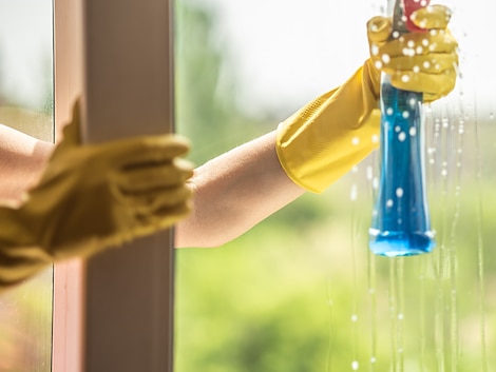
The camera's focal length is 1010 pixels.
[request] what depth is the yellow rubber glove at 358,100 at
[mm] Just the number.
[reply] 952
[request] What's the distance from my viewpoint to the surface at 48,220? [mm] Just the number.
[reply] 746
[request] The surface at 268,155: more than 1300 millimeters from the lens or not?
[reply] no
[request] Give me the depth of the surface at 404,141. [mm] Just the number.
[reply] 933
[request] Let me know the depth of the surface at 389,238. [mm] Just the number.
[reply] 929
